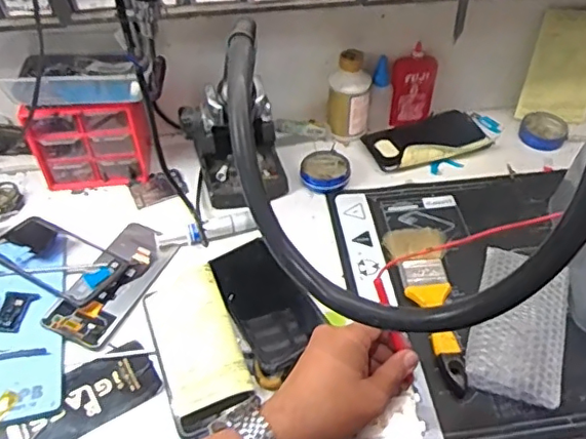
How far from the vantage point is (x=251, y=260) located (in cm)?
83.8

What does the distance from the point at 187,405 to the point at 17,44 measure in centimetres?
47.7

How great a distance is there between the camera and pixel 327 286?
403 mm

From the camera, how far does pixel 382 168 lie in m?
0.763

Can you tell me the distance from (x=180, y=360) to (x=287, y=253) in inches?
8.44

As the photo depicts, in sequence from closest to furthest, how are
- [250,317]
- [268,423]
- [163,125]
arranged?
[268,423], [163,125], [250,317]

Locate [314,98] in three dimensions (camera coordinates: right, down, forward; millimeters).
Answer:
(30, -165, 807)

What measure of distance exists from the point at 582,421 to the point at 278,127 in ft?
1.550

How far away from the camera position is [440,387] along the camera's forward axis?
0.558 meters

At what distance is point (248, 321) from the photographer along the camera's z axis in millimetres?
892

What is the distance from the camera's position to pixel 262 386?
1.831ft

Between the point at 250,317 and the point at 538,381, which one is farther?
the point at 250,317

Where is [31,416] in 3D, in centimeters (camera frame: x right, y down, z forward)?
(-24.3, 18.3, 55.4)

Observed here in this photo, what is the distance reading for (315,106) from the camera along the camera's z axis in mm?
813

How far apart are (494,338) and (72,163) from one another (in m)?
0.539

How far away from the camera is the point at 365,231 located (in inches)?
27.08

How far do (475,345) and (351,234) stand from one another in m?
0.192

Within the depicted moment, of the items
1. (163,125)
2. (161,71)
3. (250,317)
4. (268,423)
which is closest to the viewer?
(268,423)

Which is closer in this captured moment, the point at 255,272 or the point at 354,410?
the point at 354,410

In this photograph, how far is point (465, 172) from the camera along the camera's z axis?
29.84 inches

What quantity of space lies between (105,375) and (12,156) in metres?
0.352

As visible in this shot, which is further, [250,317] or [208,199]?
[250,317]

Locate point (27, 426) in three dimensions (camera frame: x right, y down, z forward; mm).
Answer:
(-250, 195, 562)
